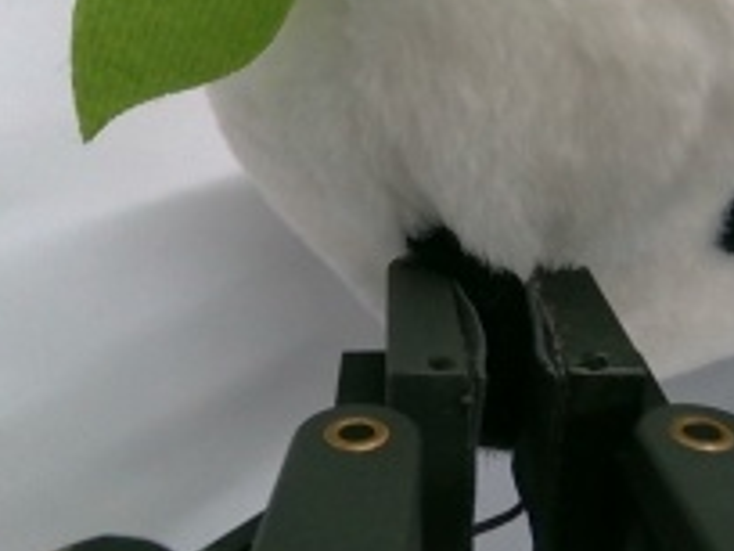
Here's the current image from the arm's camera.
How much is the distance from the black furry ear @ (x=501, y=311) to point (x=570, y=178) (cm)? Round it.

2 cm

How far off is the black furry ear @ (x=501, y=311) from whoever took this picture (cm)? Round it.

10 cm

What is the depth value of point (x=674, y=383) (cm)? Round it.

19 cm

